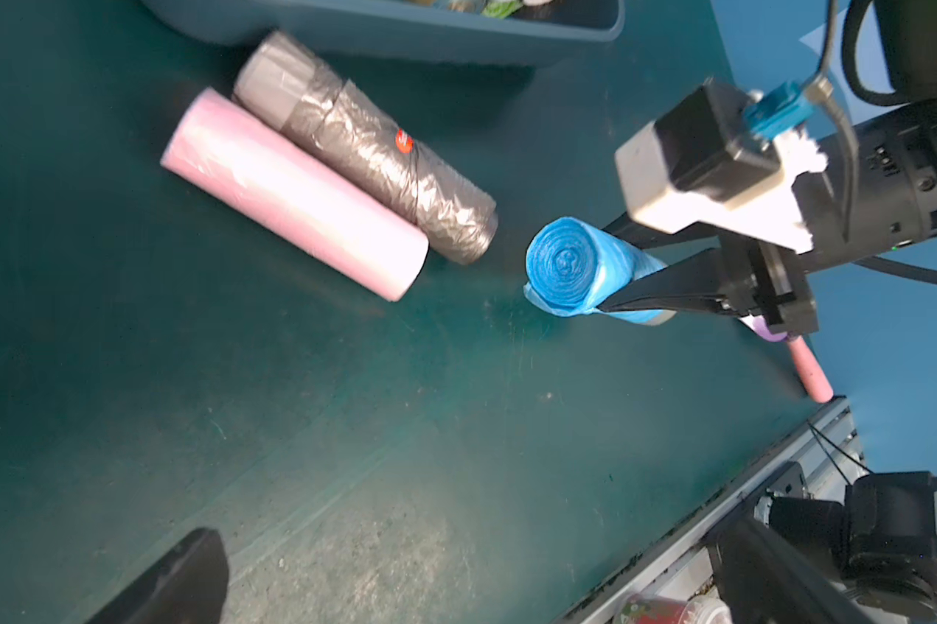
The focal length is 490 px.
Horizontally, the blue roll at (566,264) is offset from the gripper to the right.
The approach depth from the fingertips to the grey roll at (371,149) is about 18.8cm.
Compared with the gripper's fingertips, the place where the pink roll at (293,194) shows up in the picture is higher.
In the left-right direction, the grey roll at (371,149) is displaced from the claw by 5.1cm left.
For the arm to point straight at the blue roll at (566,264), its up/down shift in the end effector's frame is 3.6cm down.
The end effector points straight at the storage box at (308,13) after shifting 7.6cm left and 7.7cm up.
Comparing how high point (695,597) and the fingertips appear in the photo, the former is lower.
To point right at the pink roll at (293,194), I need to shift 8.2cm left and 0.7cm up.
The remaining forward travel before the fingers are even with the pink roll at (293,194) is 15.4cm.
